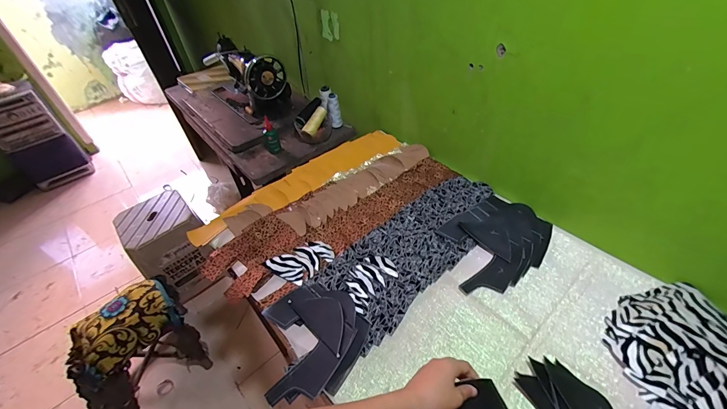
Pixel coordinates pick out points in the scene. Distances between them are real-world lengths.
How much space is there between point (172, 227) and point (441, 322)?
1.226 metres

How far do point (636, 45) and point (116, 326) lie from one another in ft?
4.999

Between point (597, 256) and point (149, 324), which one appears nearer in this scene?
point (597, 256)

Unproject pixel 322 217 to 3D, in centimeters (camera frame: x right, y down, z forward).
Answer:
(-10.4, 3.2, 82.3)

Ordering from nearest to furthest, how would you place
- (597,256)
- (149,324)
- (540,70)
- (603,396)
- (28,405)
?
1. (603,396)
2. (540,70)
3. (597,256)
4. (149,324)
5. (28,405)

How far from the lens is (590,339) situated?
570mm

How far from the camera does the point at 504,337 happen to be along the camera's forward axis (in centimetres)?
58.7

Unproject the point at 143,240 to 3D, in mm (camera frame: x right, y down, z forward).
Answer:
(-898, 145, 1328)

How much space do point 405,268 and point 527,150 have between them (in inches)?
14.61

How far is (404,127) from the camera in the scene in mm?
1024

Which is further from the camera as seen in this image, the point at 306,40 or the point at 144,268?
the point at 144,268

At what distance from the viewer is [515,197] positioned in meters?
0.797

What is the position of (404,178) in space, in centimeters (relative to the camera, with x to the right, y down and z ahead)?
(11.4, -7.2, 90.3)

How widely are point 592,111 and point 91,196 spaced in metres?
2.829

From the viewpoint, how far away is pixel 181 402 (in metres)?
1.286

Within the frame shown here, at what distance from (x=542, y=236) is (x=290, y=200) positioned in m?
0.614

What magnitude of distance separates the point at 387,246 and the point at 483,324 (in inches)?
9.73

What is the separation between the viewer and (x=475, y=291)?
2.129 feet

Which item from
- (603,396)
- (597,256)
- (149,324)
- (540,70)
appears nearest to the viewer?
(603,396)

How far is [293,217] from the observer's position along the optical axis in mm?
828

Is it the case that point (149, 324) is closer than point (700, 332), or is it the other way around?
point (700, 332)

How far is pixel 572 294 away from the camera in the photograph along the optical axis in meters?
0.632

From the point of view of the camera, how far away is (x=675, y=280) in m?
0.610
